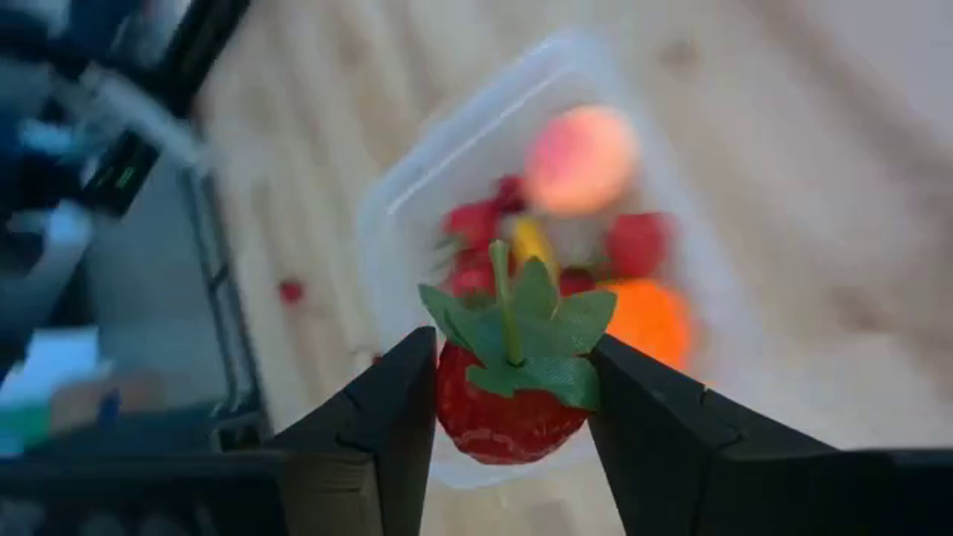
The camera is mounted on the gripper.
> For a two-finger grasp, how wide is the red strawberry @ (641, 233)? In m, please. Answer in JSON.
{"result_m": 0.028}
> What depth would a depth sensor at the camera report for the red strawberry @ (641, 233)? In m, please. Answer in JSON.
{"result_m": 0.222}
